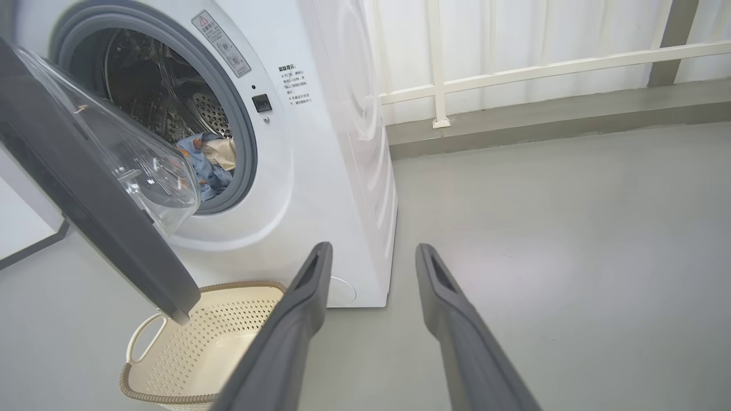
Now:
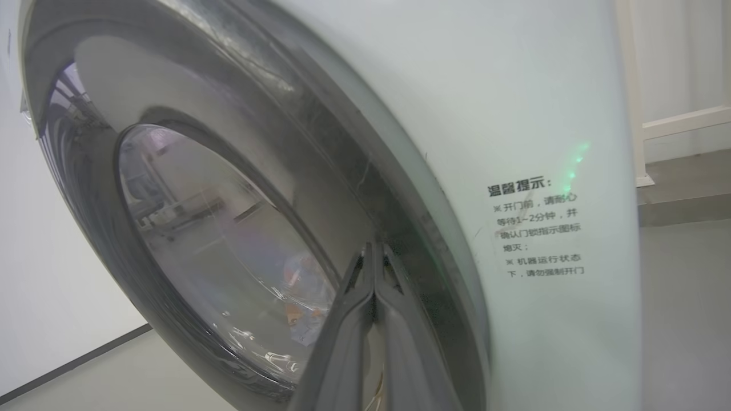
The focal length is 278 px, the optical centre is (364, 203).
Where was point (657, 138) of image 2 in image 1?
[452, 89]
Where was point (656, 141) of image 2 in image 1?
[452, 91]
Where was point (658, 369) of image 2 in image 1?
[423, 212]
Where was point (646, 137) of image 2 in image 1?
[446, 87]
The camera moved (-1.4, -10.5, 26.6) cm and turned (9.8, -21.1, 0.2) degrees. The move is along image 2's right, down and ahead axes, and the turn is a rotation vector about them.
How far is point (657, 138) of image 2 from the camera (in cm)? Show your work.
Same point in image 1: (452, 89)
Lens distortion: too large to triangulate
Depth: about 62.9 cm
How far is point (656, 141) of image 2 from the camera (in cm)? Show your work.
Same point in image 1: (452, 91)
Lens distortion: too large to triangulate
Depth: about 63.9 cm
